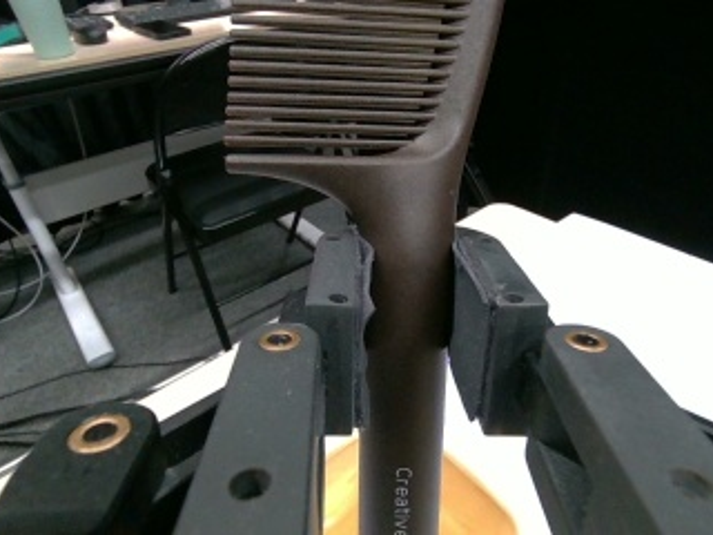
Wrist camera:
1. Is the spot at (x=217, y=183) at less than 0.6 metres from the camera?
No
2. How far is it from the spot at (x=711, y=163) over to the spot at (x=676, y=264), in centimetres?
Just about 64.2 centimetres.
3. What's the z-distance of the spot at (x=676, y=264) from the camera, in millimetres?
The camera is 457 millimetres from the spot at (x=676, y=264).
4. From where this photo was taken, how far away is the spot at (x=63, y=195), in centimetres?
About 137.0 centimetres.
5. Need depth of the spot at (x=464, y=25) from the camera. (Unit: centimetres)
Around 9.4 centimetres.
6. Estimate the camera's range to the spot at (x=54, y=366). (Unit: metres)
Approximately 1.289 metres.
